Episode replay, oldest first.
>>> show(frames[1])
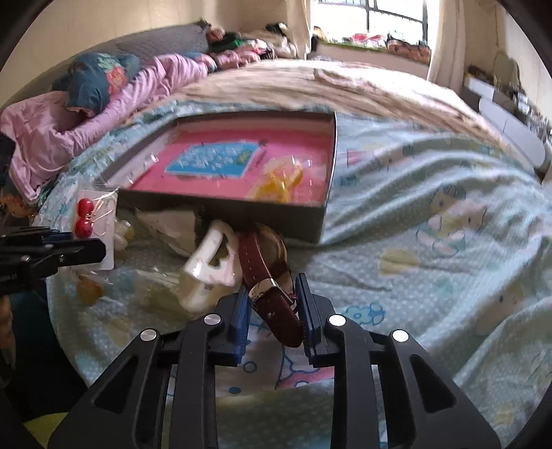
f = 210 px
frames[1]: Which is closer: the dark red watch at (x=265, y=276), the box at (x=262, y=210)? the dark red watch
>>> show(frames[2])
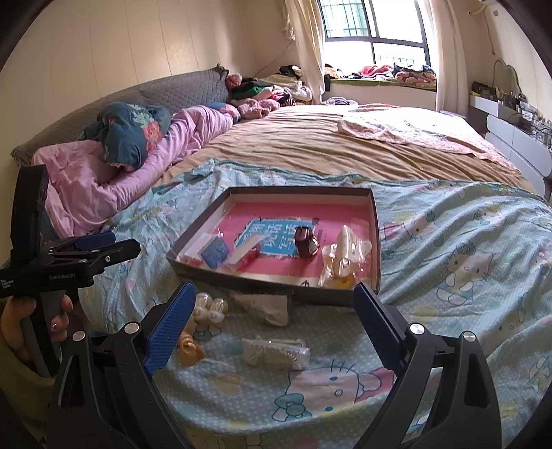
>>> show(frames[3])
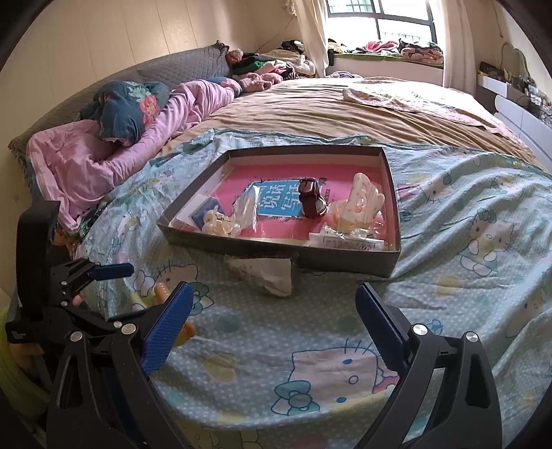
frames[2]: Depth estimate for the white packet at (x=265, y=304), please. 22.5 cm
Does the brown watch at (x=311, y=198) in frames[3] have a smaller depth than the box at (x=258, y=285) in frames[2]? yes
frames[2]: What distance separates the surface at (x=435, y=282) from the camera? 21.3 cm
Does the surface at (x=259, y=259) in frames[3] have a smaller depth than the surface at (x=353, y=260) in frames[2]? yes
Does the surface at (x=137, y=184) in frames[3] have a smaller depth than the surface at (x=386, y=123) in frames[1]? no
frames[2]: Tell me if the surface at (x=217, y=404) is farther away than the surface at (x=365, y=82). no
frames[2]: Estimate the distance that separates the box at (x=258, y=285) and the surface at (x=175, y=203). 42.0 cm
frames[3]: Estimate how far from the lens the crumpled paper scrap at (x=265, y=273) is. 19.4 cm
